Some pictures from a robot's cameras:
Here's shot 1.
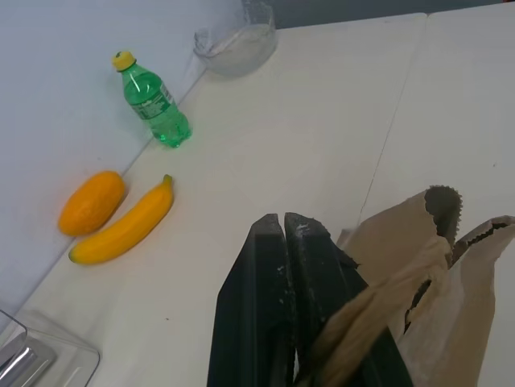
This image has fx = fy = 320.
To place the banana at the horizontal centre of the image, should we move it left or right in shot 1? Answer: right
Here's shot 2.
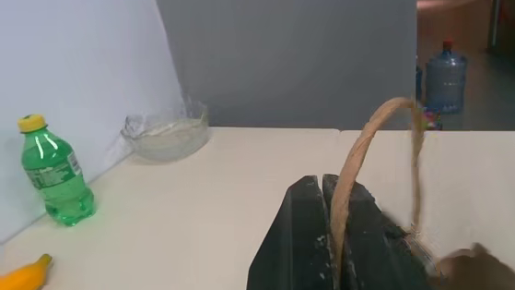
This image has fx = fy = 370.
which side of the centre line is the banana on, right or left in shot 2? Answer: left
